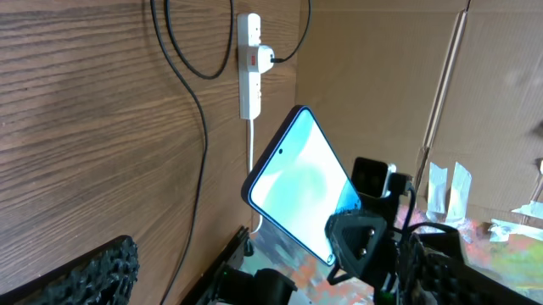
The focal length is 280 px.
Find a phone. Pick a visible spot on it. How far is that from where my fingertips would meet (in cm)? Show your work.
Where the fingertips would meet: at (269, 250), depth ≈ 9.5 cm
Phone: at (299, 190), depth ≈ 19.9 cm
Ahead = object depth - fingertip depth = 19.9 - 9.5 = 10.4 cm
Right of the fingertips ≈ 2.0 cm
Down from the fingertips ≈ -0.7 cm
Total distance = sqrt(ahead^2 + right^2 + down^2) = sqrt(10.4^2 + 2.0^2 + (-0.7)^2) = 10.6 cm
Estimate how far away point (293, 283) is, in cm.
53.8
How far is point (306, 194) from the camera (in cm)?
20.7
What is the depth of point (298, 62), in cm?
90.9
